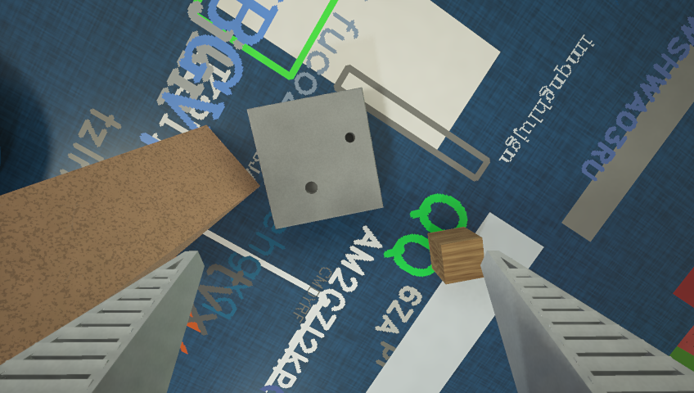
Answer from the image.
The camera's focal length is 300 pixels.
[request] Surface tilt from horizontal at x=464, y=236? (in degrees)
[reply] 89 deg.
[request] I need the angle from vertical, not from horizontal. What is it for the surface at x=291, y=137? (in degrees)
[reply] 90 deg.
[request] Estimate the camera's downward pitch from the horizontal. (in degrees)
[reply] 80 deg.
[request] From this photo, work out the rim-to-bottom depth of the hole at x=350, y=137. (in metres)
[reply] 0.011 m.
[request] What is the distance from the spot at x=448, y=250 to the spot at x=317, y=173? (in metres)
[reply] 0.083 m.
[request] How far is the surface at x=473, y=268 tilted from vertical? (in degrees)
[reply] 90 deg.
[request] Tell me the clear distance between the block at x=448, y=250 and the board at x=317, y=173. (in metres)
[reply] 0.036 m.
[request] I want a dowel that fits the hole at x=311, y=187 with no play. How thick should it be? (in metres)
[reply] 0.007 m.
